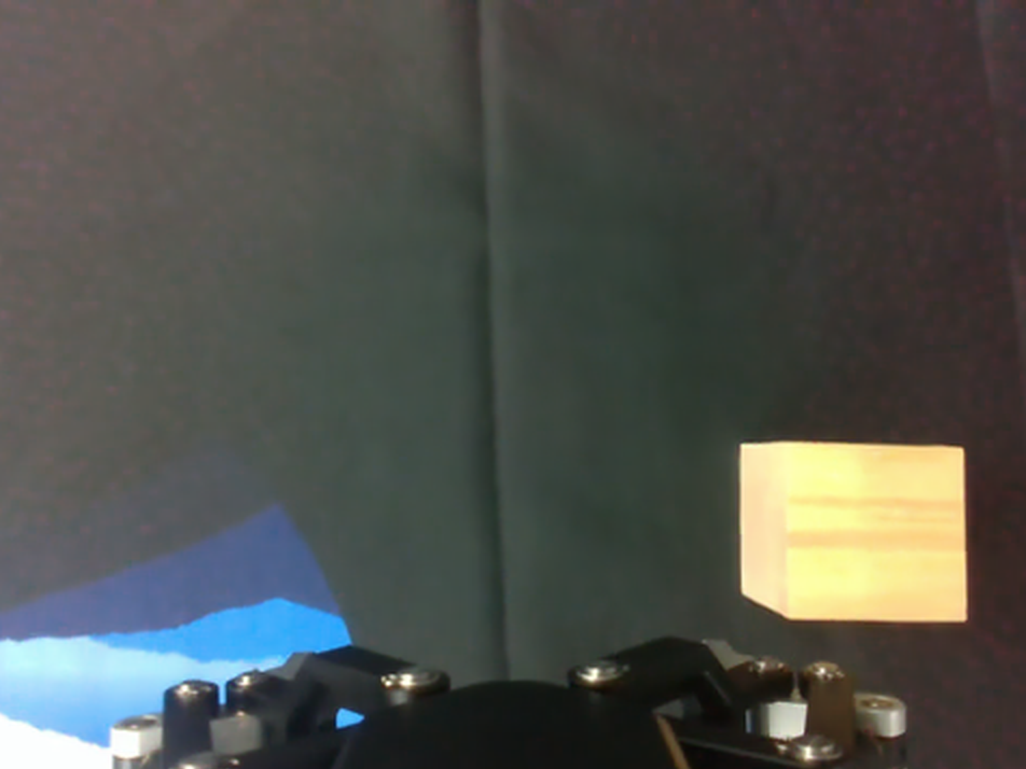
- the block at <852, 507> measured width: 8 centimetres
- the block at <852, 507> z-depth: 33 centimetres
